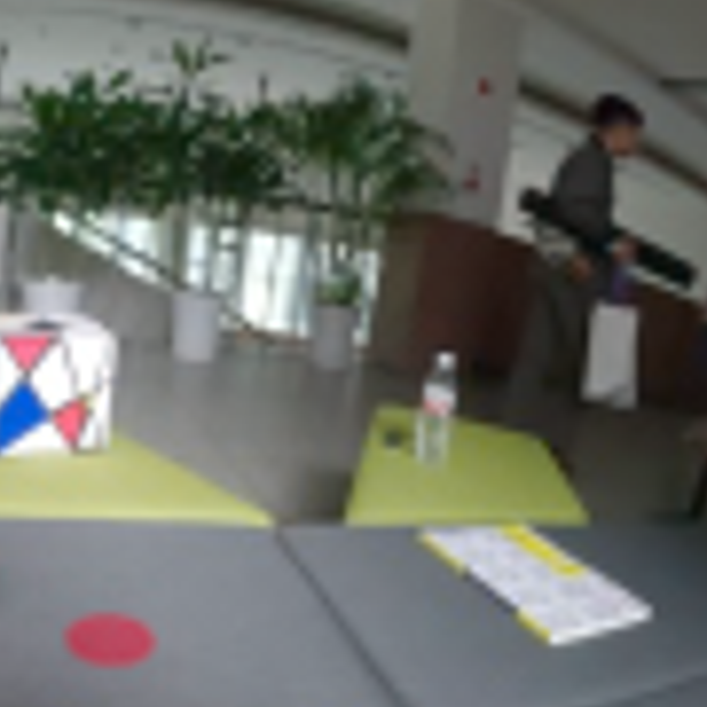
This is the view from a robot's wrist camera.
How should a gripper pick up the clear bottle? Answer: Grip it gently around the middle and keep it upright so that it doesn't tip or get crushed.
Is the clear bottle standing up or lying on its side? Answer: Standing upright
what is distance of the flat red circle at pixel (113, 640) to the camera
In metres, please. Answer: About 0.60m.
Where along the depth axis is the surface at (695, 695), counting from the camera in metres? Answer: About 0.71m.
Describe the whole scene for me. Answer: This is a blurry view of a large indoor space with grey and yellow-green surfaces in the foreground, holding a clear bottle, a printed sheet or booklet and a patterned white object. Behind them are tall leafy plants, white pots and a brown structure beside a pale pillar. A person in dark clothes is on the right, with a long dark object and a white bag.
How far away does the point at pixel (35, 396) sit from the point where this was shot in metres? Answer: About 1.02m.
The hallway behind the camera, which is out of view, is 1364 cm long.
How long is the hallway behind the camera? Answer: The hallway behind the camera is 1364 cm long.
